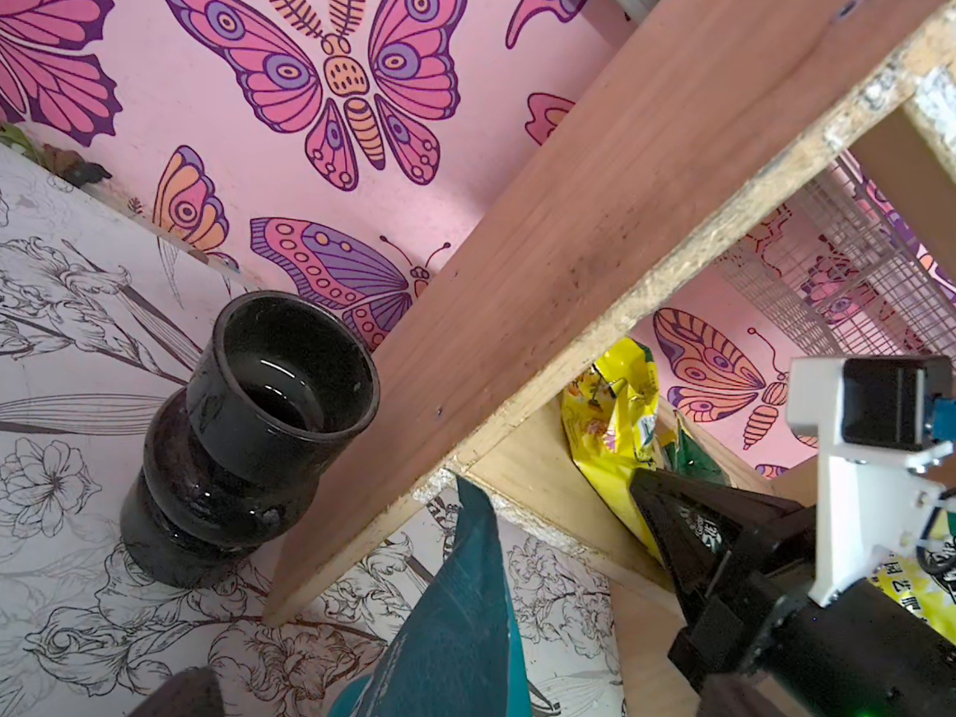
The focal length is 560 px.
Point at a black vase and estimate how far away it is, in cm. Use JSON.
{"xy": [249, 433], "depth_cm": 25.9}
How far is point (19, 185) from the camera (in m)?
0.448
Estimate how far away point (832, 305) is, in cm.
60.0
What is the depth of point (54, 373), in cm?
38.6
